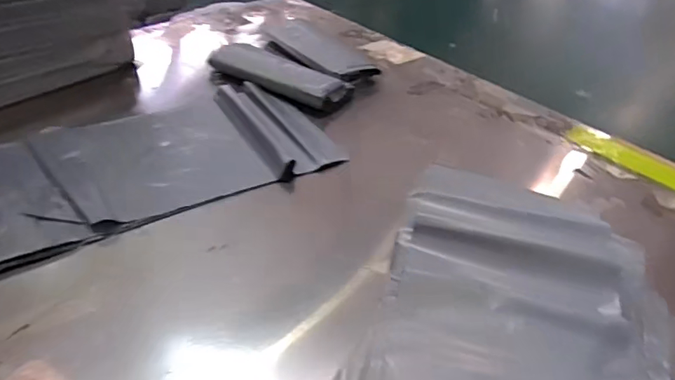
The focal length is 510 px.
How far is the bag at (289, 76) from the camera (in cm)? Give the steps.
Edges: (214, 50), (342, 99)
Actual span ≈ 32.4 cm
Apparent span = √((342 - 214)² + (99 - 50)²) = 137 px
Depth = focal length · actual span / apparent span = 510 · 32.4 / 137 = 120.6 cm
